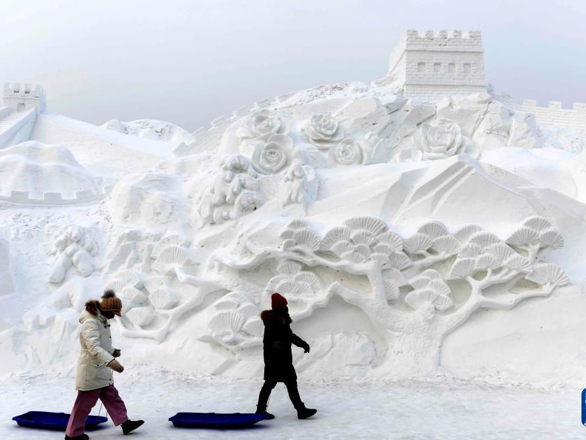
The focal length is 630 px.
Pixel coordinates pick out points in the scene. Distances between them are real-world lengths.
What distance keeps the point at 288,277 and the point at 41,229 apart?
4.39 metres

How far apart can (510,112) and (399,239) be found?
679cm

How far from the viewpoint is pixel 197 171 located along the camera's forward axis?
10851mm

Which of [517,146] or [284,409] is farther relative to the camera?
[517,146]

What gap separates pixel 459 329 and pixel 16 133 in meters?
13.4

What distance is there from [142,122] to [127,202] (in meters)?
12.2

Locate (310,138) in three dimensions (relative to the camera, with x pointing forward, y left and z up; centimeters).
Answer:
(1109, -32, 144)

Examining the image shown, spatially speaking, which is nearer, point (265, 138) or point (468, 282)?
point (468, 282)

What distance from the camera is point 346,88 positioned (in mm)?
14800

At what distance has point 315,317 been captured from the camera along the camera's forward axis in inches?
324

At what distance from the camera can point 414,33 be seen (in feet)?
55.8

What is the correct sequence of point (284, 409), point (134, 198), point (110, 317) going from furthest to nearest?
point (134, 198) → point (284, 409) → point (110, 317)

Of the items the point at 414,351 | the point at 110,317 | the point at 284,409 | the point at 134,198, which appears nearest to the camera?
the point at 110,317

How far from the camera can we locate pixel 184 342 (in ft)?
27.4

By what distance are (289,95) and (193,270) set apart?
655cm

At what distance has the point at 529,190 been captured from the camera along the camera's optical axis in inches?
360

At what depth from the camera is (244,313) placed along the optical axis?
320 inches

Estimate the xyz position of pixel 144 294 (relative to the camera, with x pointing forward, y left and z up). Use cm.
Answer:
(888, 209, -105)

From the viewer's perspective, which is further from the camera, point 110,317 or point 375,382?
point 375,382

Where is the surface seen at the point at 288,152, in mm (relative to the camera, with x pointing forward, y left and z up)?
(10245, 80, 1104)

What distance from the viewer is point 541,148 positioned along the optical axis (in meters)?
12.1

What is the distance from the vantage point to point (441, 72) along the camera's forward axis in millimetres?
16776

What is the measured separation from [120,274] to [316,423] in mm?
4261
